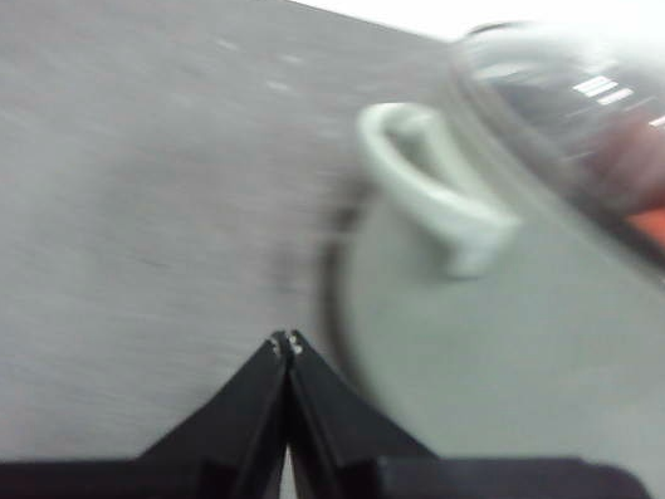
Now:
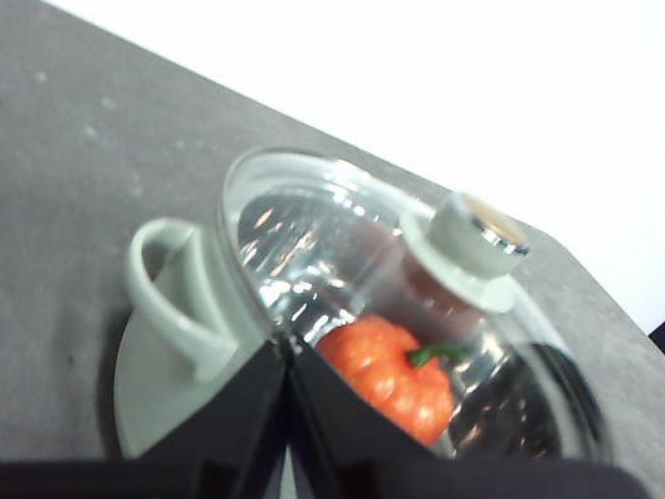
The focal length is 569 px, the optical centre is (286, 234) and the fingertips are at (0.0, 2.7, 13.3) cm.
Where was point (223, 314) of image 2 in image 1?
[491, 188]
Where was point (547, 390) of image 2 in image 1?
out of view
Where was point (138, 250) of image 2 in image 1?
[375, 133]
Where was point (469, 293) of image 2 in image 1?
out of view
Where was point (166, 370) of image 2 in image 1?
[412, 268]
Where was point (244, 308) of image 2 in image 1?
[517, 177]
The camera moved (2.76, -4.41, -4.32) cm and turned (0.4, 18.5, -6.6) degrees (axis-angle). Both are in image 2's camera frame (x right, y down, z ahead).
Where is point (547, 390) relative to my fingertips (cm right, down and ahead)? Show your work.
Match in image 1: out of view, so can't triangulate
Depth ≈ 33.9 cm
Right of the camera ≈ 15.4 cm
Down from the camera ≈ 9.2 cm
Offset = (right, down, depth) - fingertips = (15.4, 9.2, 33.9) - (0.0, 2.7, 13.3) = (15.4, 6.5, 20.6) cm
Between the fingers? no
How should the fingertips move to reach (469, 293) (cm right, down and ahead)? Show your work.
Match in image 1: out of view, so can't triangulate
Depth ≈ 26.3 cm
Right of the camera = (x - centre x) * depth / focal length = (469 - 286) * 26.3 / 569 = 8.5 cm
Down from the camera = (y - centre y) * depth / focal length = (293 - 234) * 26.3 / 569 = 2.7 cm
Offset = (right, down, depth) - fingertips = (8.5, 2.7, 26.3) - (0.0, 2.7, 13.3) = (8.5, 0.0, 13.0) cm
Between the fingers? no
